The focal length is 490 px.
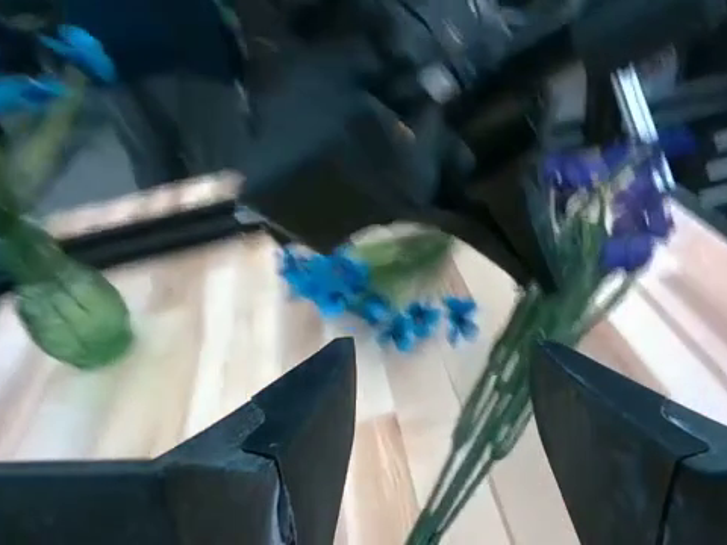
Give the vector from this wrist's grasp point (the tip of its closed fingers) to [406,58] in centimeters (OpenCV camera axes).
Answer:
(-0.6, -7.7, 2.0)

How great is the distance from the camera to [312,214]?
130 mm

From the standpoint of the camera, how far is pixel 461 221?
0.189m

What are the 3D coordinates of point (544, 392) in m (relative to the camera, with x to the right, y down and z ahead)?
(0.036, 0.024, 0.094)

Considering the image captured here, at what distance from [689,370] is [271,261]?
1.291 feet

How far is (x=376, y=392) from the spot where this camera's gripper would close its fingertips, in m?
0.263

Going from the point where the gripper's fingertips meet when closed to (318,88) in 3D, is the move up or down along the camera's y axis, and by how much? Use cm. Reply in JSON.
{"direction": "up", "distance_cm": 6.7}

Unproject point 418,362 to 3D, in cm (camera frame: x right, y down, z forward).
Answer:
(4.3, 7.0, 37.7)

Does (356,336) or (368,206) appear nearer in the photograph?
(368,206)

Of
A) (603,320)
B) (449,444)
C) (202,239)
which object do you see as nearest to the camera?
(449,444)

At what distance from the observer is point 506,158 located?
16.2cm

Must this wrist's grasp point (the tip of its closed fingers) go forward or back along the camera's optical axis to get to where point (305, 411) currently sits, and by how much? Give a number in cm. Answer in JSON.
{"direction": "back", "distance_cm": 3.7}

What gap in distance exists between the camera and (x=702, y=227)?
0.436 meters

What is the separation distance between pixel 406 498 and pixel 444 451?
0.039 m

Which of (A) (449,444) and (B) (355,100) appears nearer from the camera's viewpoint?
(B) (355,100)

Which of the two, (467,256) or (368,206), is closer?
(368,206)

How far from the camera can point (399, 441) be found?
32.6 cm

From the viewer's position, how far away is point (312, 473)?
2.85 inches

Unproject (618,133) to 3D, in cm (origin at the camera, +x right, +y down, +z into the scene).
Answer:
(31.1, -16.9, 57.7)

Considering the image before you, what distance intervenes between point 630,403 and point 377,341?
337 mm

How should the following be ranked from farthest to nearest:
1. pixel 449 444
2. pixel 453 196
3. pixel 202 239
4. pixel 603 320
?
pixel 202 239 → pixel 603 320 → pixel 449 444 → pixel 453 196

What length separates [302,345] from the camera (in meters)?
0.417

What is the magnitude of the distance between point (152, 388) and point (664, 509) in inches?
16.53

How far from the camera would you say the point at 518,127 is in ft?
0.523

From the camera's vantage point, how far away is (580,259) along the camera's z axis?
20.6cm

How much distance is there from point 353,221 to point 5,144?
0.293 m

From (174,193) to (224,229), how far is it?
176 mm
